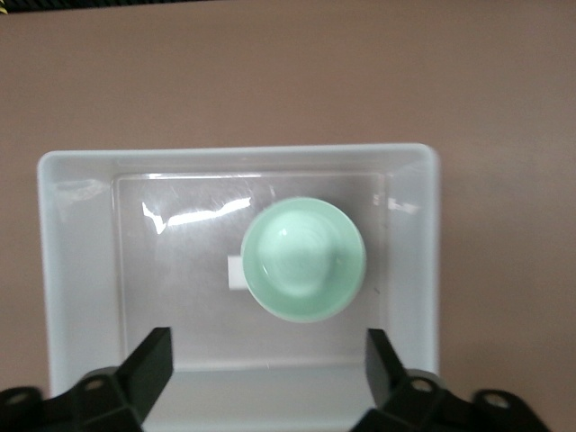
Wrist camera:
Operator: As seen in the photo, which lies farther from the camera: point (479, 399) or the bowl located at (304, 260)?
Robot: The bowl located at (304, 260).
Operator: what depth is point (543, 134) at
Answer in centimeters.
Robot: Point (543, 134) sits about 37.6 centimetres away.
Operator: Tell me the distance between the camera and the small white label located at (235, 271). Answer in centimeters.
Robot: Roughly 37.8 centimetres from the viewpoint.
Operator: What depth does the camera see point (474, 318) at? Answer in centimeters.
Robot: Estimated at 38.6 centimetres.
